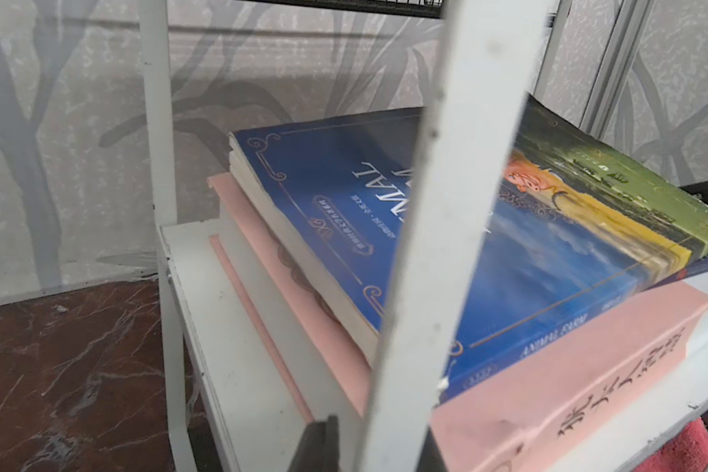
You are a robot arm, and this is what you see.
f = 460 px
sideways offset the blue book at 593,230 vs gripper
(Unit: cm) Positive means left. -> -9.9
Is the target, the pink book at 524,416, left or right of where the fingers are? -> right
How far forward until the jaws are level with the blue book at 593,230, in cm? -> 10.7
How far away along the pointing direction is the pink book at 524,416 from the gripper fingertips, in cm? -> 3.0
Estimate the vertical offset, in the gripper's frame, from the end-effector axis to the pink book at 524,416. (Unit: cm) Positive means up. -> -3.1
